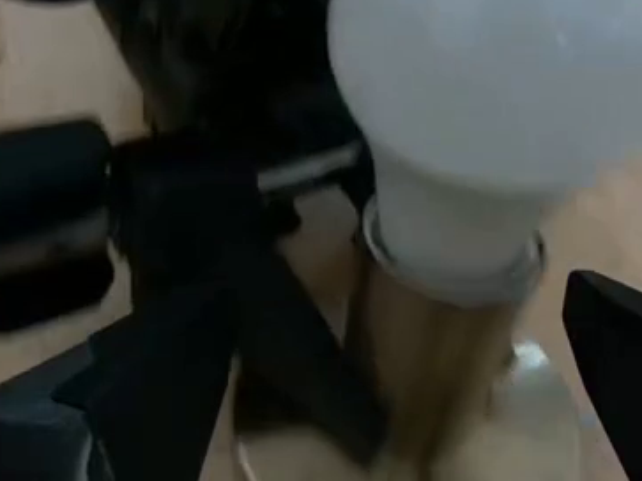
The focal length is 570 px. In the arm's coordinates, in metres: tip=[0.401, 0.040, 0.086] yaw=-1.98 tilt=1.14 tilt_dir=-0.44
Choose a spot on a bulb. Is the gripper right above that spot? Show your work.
Bulb: at (517, 36)
Where the gripper would land: (365, 454)
Gap right in the picture: about 0.009 m
Gap up in the picture: about 0.004 m
Picture right, in the arm's axes = (cos(yaw), sin(yaw)) = (cos(-1.98), sin(-1.98)) = (-0.398, -0.917)
Picture up, in the arm's axes = (-sin(yaw), cos(yaw)) = (0.917, -0.398)
Move = gap right * picture right + gap up * picture up = 0.009 * (-0.398, -0.917) + 0.004 * (0.917, -0.398) = (0.000, -0.010) m
Target = tip + move = (0.401, 0.040) + (0.000, -0.010) = (0.401, 0.030) m
Distance to move = sqrt(0.000^2 + (-0.010)^2) = 0.010 m
Lined up (within 0.02 m)? 0.010 < 0.02, so yes
